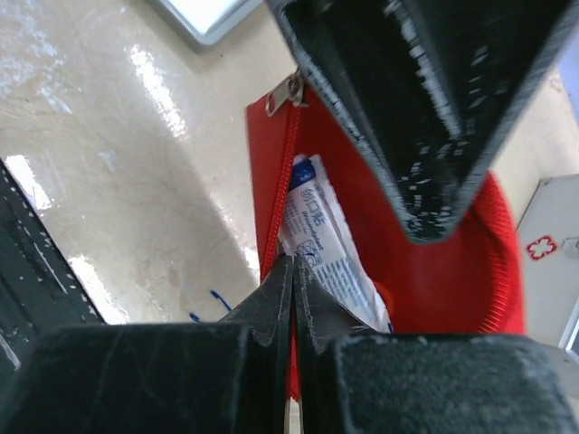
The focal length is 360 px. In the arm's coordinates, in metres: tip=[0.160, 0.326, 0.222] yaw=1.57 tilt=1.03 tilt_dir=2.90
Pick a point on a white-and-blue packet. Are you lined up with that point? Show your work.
White-and-blue packet: at (318, 237)
Where the gripper would land if lowered straight down: (215, 261)
Offset right in the picture ≈ 0.005 m
Offset up in the picture ≈ 0.010 m
Picture right, in the arm's axes = (cos(yaw), sin(yaw)) = (cos(1.57), sin(1.57)) = (0.001, 1.000)
Picture up, in the arm's axes = (-sin(yaw), cos(yaw)) = (-1.000, 0.001)
Move = offset right × picture right + offset up × picture up = 0.005 × (0.001, 1.000) + 0.010 × (-1.000, 0.001) = (-0.010, 0.005) m
Goal = tip + move = (0.160, 0.326) + (-0.010, 0.005) = (0.150, 0.331) m
Distance to move = √((-0.010)² + 0.005²) = 0.011 m
Lined up (within 0.02 m)? 0.011 < 0.02, so yes
